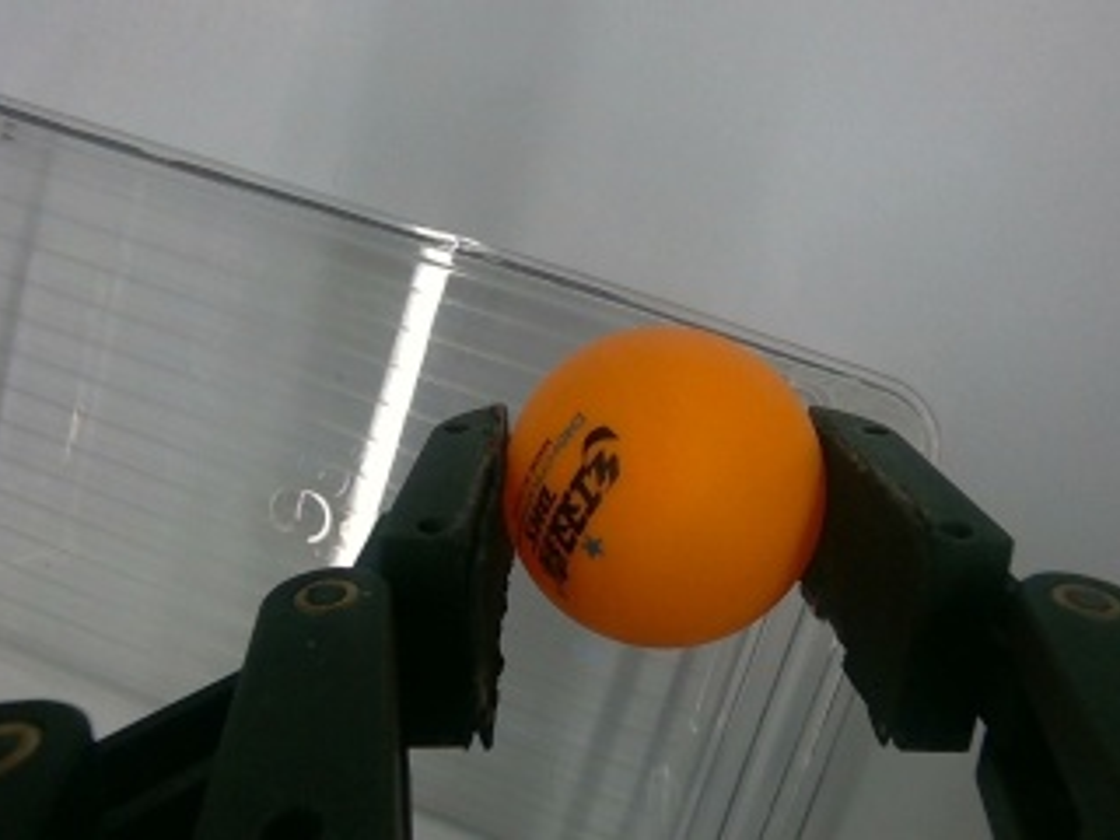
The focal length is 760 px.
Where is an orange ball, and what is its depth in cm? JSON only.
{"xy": [666, 463], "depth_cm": 7.4}
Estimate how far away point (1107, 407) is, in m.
0.184
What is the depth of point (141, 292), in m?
0.218
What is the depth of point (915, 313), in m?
0.189
